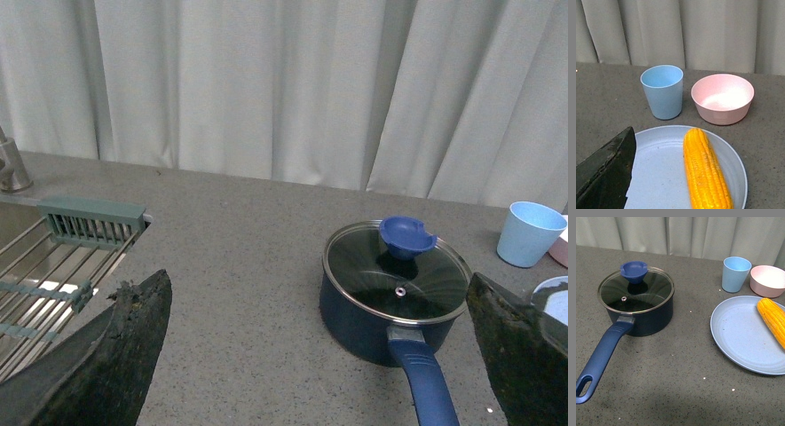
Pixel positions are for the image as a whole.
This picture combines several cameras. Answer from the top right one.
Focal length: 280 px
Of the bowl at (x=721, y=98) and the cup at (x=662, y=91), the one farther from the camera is the bowl.
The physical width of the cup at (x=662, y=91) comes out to 67 mm.
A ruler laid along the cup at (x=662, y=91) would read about 103 mm.
